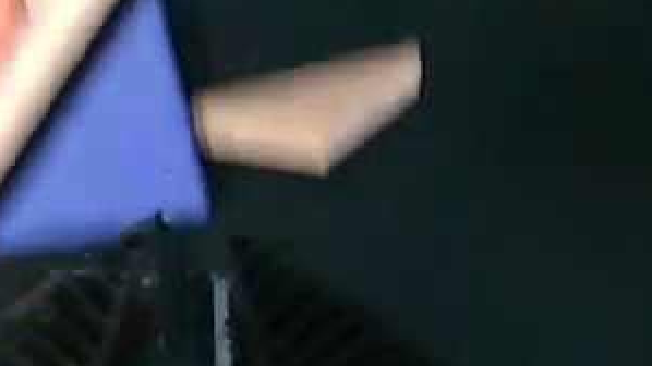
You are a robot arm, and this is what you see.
Tell me the distance from the camera to the tan triangle @ (306, 118). Tell me briefly.
=> Looks like 20.1 cm.
How long is the tan triangle @ (306, 118)? Tell me briefly.
=> close to 4.5 cm
Any idea how wide the tan triangle @ (306, 118) is? Tell me briefly.
=> My estimate is 2.3 cm.
